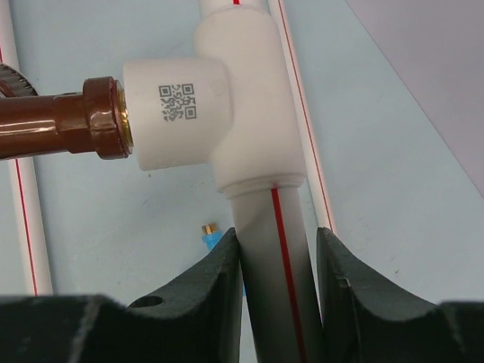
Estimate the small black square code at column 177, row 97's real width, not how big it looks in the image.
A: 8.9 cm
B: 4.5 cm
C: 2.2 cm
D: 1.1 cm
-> D: 1.1 cm
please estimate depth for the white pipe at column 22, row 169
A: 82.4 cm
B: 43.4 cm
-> B: 43.4 cm
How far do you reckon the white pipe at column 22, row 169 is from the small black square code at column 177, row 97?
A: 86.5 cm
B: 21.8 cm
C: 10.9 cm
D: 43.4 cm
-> D: 43.4 cm
